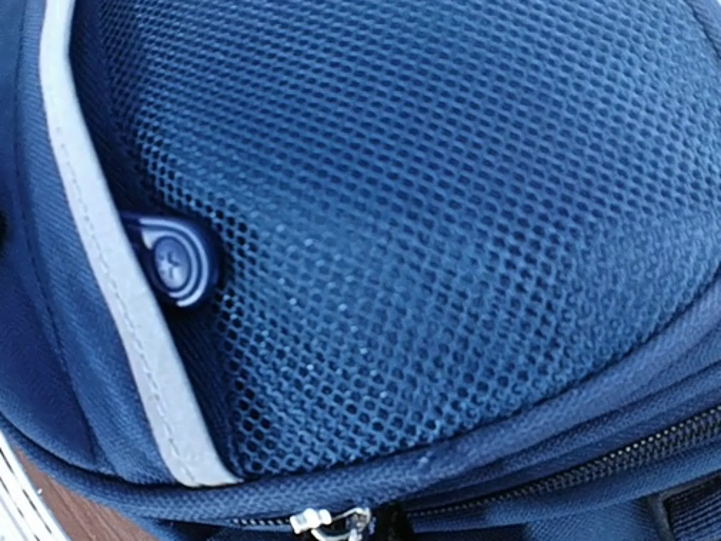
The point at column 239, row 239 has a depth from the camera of 0.08 metres.
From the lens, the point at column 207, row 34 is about 0.08 metres away.
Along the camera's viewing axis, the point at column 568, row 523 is 0.09 metres out.
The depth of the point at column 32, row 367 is 0.08 metres.
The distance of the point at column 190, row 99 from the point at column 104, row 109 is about 0.02 metres.
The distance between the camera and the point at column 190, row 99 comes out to 0.08 metres.
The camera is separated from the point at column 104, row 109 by 0.08 metres.
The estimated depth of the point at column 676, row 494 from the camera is 0.08 metres.
